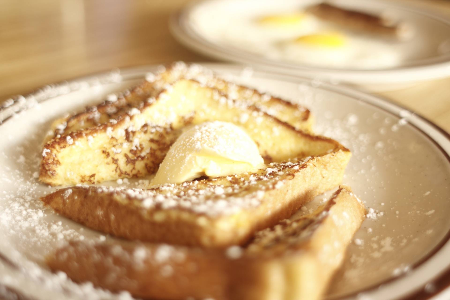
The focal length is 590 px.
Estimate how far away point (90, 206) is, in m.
0.25
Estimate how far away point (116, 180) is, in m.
0.28
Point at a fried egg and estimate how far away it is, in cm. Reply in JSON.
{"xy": [339, 51], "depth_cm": 46.5}
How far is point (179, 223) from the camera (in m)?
0.23
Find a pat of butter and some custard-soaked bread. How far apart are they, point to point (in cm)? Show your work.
Pat of butter: at (208, 154), depth: about 26.7 cm
Custard-soaked bread: at (205, 204), depth: about 23.9 cm
Offset in the image plane: about 2.0 cm
Depth offset = 26.7 - 23.9 = 2.8 cm
Total distance = sqrt(offset in the image plane^2 + depth offset^2) = sqrt(2.0^2 + 2.8^2) = 3.4 cm
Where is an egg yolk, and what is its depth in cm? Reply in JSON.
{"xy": [323, 40], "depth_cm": 46.4}
